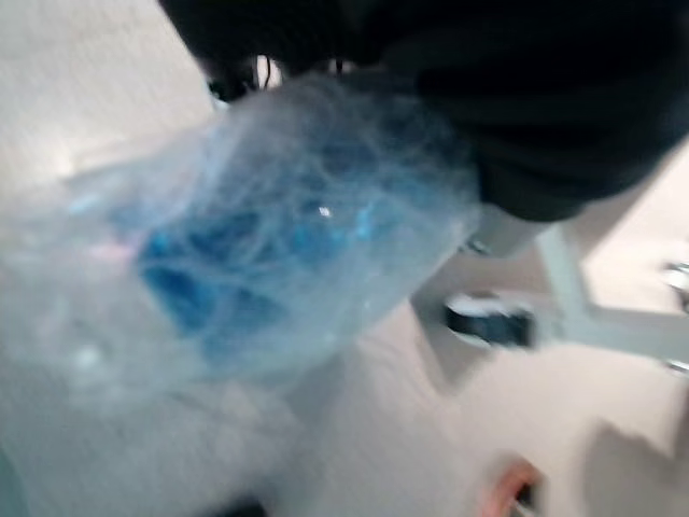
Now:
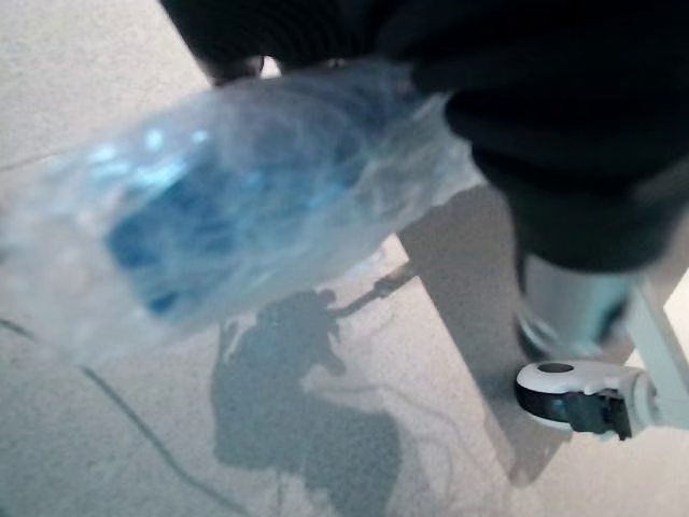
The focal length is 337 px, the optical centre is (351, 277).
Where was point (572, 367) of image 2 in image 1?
[494, 294]
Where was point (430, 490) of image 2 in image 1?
[361, 395]
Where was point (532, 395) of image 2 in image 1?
[460, 319]
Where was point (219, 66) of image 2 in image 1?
on the gripper
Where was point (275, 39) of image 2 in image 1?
on the gripper
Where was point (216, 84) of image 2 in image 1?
on the gripper
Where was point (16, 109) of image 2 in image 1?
out of view
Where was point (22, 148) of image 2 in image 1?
out of view
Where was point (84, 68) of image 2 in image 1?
out of view
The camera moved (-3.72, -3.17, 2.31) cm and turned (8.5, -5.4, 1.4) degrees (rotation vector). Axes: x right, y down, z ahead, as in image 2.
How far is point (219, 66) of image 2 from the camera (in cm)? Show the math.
Same point in image 1: it moves with the camera, so can't triangulate
Depth ~ 9.3 cm
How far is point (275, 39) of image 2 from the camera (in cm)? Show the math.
Same point in image 1: it moves with the camera, so can't triangulate
Depth ~ 7.7 cm
